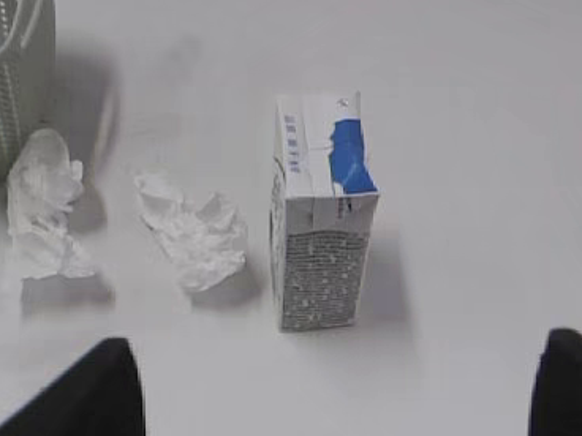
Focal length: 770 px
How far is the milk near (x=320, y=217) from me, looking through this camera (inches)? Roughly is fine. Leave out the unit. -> 13
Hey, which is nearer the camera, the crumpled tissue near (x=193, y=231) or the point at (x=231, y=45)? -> crumpled tissue near (x=193, y=231)
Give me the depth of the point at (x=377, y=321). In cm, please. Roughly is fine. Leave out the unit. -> 40
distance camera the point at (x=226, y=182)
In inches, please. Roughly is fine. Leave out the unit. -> 18
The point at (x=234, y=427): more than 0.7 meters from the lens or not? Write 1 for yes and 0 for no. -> 0
